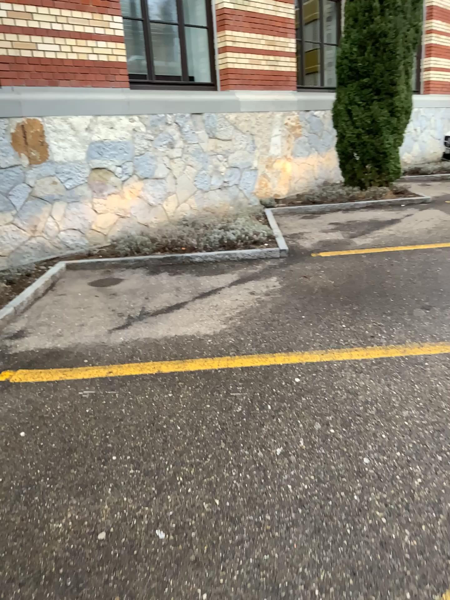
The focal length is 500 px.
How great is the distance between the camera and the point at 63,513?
6.17 feet

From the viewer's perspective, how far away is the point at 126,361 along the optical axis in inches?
121

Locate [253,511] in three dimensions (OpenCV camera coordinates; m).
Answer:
(0.11, 0.79, 1.82)

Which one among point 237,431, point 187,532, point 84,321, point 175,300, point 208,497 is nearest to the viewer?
point 187,532

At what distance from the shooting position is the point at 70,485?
2.03 metres

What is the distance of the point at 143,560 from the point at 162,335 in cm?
187

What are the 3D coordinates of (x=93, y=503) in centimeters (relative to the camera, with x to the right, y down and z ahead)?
(-50, 81, 192)

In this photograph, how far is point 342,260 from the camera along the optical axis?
480 centimetres

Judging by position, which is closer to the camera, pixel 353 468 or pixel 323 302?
pixel 353 468

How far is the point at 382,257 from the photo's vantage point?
4.77 meters

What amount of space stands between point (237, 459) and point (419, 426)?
2.70ft

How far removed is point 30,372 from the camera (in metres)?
2.94

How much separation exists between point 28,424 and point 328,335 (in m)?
1.84

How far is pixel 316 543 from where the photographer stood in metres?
1.66

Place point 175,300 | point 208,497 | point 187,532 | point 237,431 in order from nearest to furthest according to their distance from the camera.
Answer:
1. point 187,532
2. point 208,497
3. point 237,431
4. point 175,300

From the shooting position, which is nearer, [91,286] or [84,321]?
[84,321]

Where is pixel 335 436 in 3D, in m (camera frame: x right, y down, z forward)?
(0.49, 0.63, 2.20)

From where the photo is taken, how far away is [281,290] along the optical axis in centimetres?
411

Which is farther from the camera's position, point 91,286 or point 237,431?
point 91,286

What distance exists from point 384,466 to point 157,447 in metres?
0.97

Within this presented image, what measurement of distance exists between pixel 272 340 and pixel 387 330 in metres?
0.74

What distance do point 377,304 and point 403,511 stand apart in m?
2.05

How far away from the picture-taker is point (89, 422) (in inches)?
96.3
